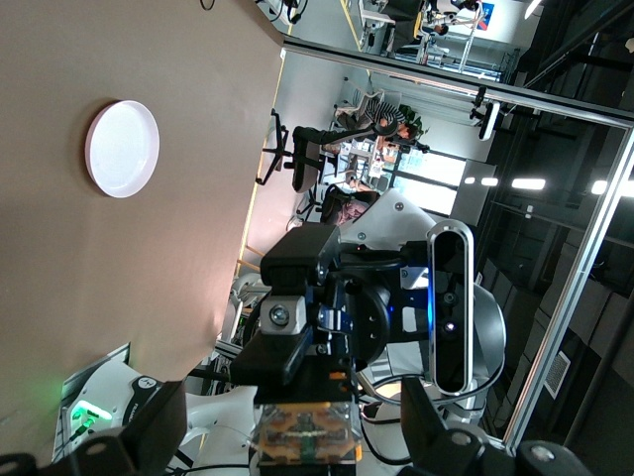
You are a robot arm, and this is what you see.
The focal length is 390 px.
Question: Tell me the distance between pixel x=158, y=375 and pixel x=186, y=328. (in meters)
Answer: 0.154 meters.

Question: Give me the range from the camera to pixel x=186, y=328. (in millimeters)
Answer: 1198 millimeters.

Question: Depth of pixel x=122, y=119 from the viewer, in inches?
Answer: 27.2 inches.

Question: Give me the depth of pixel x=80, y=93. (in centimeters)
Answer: 60.6 centimeters.

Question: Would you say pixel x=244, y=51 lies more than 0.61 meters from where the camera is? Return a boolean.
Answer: True

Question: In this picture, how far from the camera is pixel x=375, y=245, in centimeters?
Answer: 28.7 centimeters.

